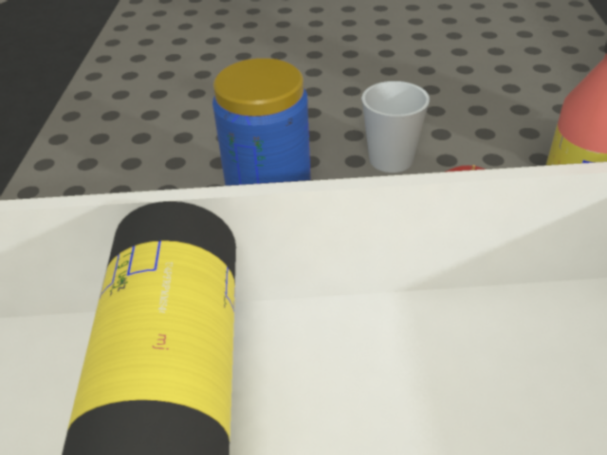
The cup at (394, 130) from the jar at (262, 122), distance? Report lengths in inches. Return JSON. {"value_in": 6.5}
Who's farther from the camera here, the jar at (262, 122) or the cup at (394, 130)? Return JSON. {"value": "cup"}
Distance of the spot at (191, 140) from the lens? Report lengths in inches. Return JSON. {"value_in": 28.8}
Estimate how far from the lens the spot at (410, 298) is. Report lengths in inches. Return JSON. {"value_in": 21.1}
